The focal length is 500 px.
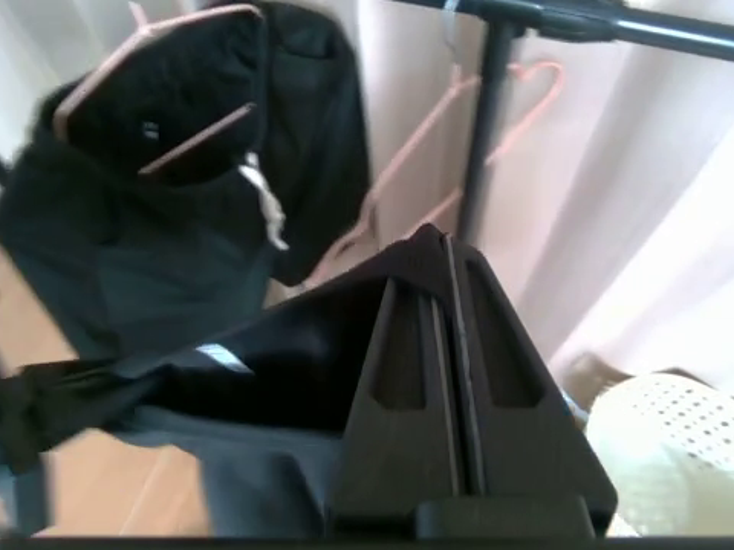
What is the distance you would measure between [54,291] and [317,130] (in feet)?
1.215

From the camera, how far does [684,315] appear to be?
85.3 cm

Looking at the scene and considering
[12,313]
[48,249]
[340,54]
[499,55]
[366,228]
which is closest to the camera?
[499,55]

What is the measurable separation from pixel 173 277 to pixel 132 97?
217 millimetres

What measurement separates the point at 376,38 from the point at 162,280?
15.74 inches

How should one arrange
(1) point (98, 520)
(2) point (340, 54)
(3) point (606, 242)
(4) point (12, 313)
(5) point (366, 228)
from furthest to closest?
(4) point (12, 313), (1) point (98, 520), (5) point (366, 228), (3) point (606, 242), (2) point (340, 54)

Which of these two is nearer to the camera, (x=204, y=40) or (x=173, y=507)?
(x=204, y=40)

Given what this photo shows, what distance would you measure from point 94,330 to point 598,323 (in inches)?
33.40

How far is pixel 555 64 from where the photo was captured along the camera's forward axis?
0.592 meters

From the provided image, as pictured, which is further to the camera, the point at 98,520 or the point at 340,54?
the point at 98,520

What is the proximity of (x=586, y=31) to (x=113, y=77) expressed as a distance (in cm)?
42.4

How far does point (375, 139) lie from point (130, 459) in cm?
111.7

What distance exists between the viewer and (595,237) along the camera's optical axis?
797mm

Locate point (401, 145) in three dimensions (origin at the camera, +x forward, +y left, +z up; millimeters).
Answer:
(773, -57, 200)

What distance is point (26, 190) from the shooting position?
0.486 m

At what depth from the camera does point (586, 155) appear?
0.728 m

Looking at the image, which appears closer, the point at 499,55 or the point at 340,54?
the point at 499,55

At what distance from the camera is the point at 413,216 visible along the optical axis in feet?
2.988

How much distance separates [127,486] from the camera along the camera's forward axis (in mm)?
1321

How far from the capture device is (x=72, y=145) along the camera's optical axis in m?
0.467

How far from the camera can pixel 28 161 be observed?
18.74 inches

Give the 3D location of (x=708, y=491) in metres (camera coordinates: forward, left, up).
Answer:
(1.154, -0.843, -0.533)

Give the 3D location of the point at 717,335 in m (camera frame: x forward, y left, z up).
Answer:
(0.880, -0.660, -0.113)
